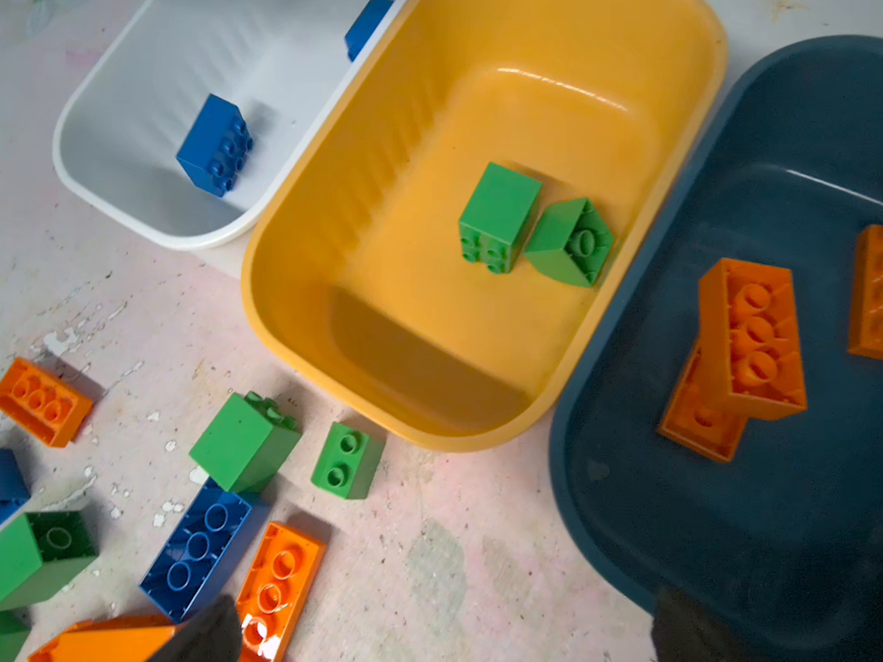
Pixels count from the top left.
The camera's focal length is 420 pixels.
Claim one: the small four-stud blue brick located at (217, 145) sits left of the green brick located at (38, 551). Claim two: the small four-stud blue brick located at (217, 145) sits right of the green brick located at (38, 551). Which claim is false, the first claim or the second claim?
The first claim.
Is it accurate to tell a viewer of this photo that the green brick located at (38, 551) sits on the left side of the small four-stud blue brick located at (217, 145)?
Yes.
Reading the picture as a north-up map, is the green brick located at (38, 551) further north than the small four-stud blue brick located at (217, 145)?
No.
